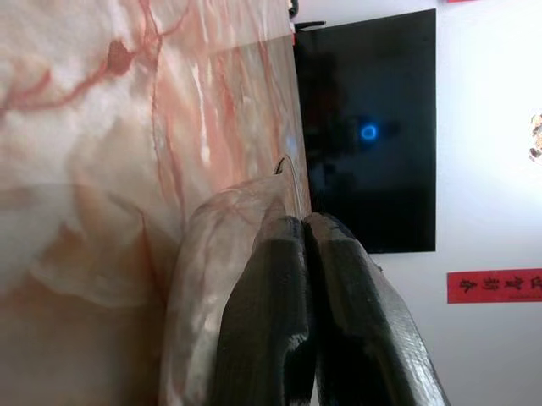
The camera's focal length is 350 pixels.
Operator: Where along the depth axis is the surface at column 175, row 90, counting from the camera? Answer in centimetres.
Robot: 18.8 cm
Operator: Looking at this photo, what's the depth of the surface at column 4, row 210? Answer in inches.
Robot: 3.3 in
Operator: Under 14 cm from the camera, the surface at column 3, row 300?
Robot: yep
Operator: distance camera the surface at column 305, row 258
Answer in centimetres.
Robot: 7.3 cm
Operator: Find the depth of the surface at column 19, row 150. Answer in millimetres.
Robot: 90 mm
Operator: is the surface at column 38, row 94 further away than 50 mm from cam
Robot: yep
